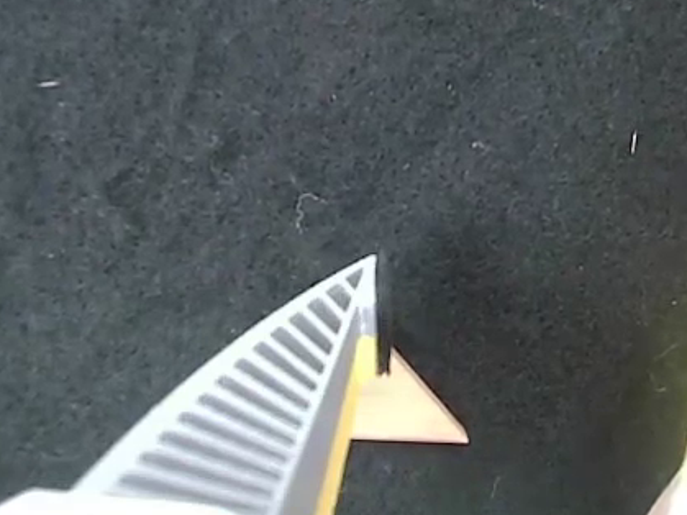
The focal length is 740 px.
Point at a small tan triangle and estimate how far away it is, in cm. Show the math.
Pixel: (407, 414)
Edges: (408, 441), (410, 365)
Span in the image = √((410 - 408)² + (441 - 365)²) = 76 px
Actual span ≈ 1.5 cm
Distance from the camera = focal length · actual span / span in the image = 740 · 1.5 / 76 = 14.6 cm
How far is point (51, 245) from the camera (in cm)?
14.0
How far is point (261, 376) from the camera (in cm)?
10.2
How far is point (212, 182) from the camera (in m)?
0.142
